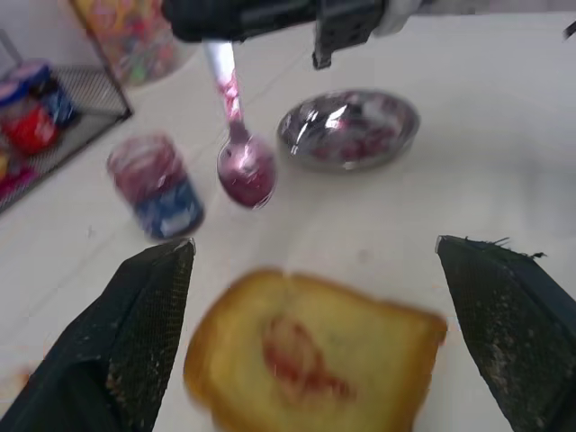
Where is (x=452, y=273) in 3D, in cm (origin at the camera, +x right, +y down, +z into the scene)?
(4.3, 1.5, 9.4)

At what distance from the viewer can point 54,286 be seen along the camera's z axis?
30.4cm

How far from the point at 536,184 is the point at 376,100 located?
6.82 inches

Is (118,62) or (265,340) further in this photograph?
(118,62)

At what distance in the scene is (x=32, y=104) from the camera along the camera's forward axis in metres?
0.453

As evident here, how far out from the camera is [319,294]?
231 millimetres

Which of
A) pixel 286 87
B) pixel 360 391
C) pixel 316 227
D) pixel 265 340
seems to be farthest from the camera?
pixel 286 87

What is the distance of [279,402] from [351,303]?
0.234 ft

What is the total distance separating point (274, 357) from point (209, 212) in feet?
0.561

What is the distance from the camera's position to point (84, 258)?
1.057 feet

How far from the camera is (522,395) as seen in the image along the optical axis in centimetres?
6.8

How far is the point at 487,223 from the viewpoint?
272 mm

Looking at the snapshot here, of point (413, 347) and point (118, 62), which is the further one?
point (118, 62)

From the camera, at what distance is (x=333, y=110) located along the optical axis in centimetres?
39.8

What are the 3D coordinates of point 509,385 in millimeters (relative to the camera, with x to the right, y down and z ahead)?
(45, 34, 71)

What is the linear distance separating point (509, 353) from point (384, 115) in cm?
33.7

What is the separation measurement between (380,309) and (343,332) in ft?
0.088

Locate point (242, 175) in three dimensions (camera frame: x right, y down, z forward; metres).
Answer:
(-0.030, -0.028, 0.235)

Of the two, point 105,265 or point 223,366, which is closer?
point 223,366

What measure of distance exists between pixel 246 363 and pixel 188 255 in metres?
0.131

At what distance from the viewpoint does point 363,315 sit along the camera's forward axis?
0.215 meters

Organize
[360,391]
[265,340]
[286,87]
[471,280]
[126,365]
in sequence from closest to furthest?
[126,365] → [471,280] → [360,391] → [265,340] → [286,87]

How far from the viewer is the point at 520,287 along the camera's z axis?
6.7 cm
